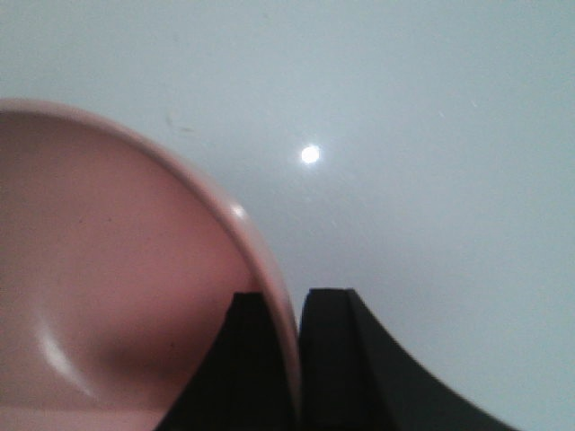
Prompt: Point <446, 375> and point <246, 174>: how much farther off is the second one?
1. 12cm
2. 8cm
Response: 2.

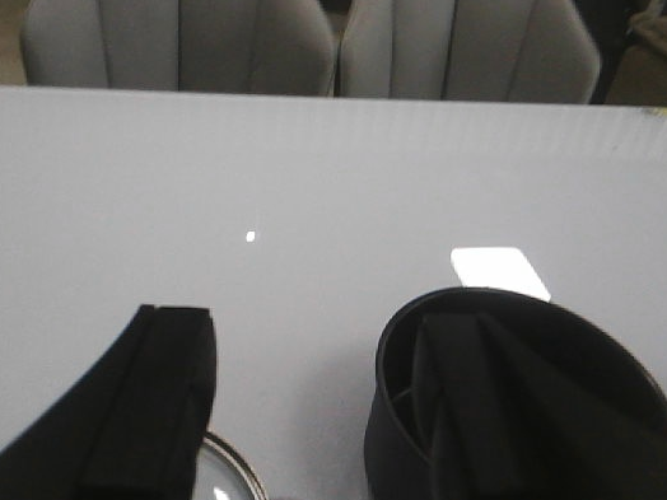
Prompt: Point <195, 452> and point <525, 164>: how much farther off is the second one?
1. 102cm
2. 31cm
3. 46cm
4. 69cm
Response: 4.

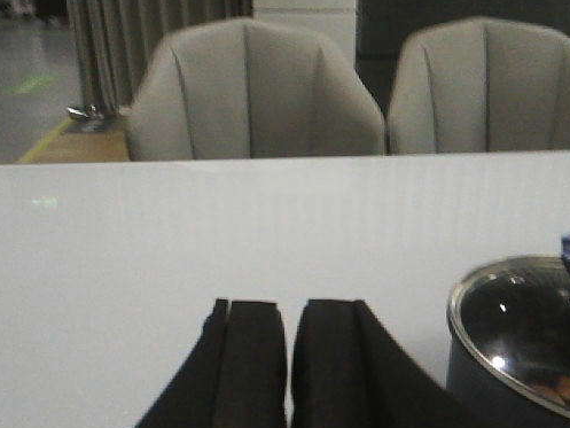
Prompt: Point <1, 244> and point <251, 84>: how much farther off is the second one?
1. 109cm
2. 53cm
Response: 2.

